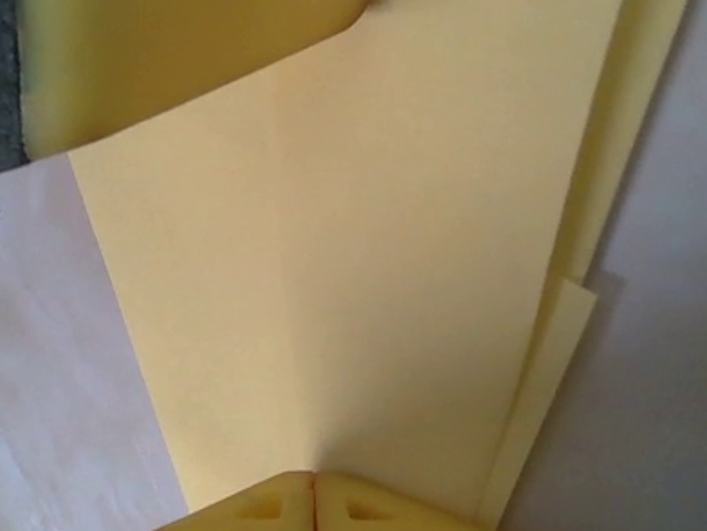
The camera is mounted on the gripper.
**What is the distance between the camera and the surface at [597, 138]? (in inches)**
Approx. 2.6 inches

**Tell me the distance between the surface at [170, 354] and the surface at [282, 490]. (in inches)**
Approx. 1.4 inches

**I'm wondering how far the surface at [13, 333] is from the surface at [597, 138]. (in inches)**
Approx. 4.7 inches

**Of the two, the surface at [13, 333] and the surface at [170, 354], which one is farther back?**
The surface at [13, 333]

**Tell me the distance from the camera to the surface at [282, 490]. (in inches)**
Approx. 3.3 inches

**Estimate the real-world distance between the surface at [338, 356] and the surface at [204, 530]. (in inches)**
Approx. 1.0 inches

